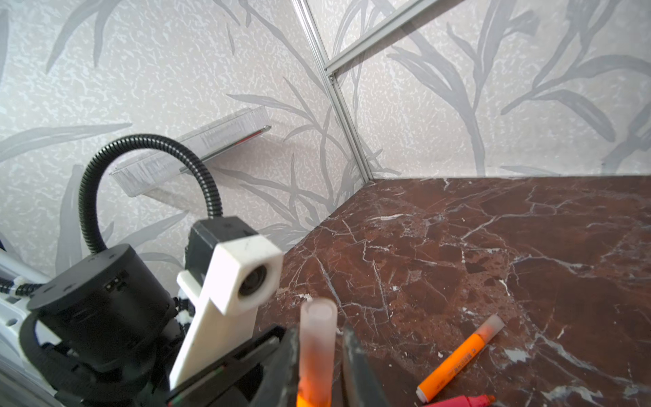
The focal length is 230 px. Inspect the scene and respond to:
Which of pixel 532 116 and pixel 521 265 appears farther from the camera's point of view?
pixel 532 116

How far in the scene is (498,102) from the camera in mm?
488

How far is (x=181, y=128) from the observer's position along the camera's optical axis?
594mm

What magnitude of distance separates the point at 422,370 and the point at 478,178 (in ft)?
1.48

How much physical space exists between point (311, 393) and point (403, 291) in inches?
13.50

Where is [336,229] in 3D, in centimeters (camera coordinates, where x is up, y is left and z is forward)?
(-6.7, -5.7, 68.1)

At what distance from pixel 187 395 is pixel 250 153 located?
0.63 metres

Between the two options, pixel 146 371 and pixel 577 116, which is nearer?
pixel 146 371

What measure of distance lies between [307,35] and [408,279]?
0.75m

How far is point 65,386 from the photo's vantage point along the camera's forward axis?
0.17 metres

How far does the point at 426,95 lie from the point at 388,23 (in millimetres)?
184

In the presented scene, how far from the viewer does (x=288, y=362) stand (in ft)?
0.24

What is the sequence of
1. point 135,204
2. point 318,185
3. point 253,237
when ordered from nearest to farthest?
point 253,237, point 135,204, point 318,185

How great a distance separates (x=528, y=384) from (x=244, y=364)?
289 millimetres

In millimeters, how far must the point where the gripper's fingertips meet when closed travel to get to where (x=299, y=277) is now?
486

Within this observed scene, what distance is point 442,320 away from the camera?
32.3 centimetres

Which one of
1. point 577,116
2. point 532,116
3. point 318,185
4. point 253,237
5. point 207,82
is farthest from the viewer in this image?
point 318,185

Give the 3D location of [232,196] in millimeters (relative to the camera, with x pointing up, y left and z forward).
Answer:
(25, 247, 673)

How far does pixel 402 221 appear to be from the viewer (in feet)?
1.83

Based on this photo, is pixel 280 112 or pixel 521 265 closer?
pixel 521 265

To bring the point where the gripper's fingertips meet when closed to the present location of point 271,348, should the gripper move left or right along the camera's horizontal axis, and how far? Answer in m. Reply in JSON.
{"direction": "left", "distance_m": 0.029}

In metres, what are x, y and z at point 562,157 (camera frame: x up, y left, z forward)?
(0.090, -0.490, 0.455)

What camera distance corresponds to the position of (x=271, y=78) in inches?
27.68

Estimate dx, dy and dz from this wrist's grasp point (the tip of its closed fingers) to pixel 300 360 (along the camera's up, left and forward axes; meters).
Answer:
(-0.006, 0.005, -0.005)

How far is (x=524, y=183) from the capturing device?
46.8 cm

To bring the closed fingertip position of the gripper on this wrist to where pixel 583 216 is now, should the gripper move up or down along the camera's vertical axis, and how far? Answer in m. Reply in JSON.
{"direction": "up", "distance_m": 0.035}

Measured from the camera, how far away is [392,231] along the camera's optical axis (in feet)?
1.78
